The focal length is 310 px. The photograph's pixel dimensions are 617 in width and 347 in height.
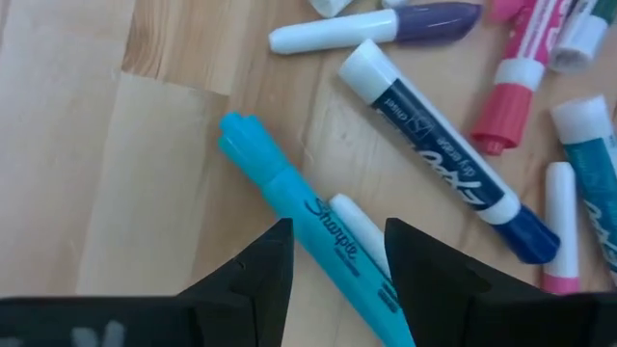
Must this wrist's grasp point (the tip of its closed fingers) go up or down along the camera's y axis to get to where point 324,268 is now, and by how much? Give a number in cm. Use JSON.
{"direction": "down", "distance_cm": 1.8}

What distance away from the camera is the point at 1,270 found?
0.119 m

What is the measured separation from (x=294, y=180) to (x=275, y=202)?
1.1cm

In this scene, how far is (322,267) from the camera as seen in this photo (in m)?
0.122

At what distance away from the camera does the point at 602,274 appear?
0.486ft

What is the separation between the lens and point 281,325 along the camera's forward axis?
86 millimetres

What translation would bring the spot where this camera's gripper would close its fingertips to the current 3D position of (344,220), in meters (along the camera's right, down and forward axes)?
(0.003, -0.001, 0.014)

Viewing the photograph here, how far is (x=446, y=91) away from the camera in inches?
5.38

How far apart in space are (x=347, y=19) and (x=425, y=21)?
3.2 cm

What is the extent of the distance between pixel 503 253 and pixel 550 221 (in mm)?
25

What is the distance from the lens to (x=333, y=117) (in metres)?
0.131

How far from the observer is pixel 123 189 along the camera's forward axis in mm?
123

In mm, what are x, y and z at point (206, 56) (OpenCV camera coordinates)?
(-41, -48, 125)

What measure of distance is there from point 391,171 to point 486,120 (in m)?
0.045

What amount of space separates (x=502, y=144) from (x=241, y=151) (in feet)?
0.348

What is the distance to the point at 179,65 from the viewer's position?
0.408ft

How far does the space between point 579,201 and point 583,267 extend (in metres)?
0.032

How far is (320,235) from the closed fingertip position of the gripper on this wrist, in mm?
10

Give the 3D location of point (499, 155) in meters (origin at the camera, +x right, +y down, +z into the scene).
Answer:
(0.080, -0.008, 0.130)

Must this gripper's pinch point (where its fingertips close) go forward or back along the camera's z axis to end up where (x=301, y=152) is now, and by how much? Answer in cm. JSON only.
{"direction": "forward", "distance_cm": 2.1}

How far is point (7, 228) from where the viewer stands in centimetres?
11.9

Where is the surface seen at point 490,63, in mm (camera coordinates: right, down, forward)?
(81, -50, 138)
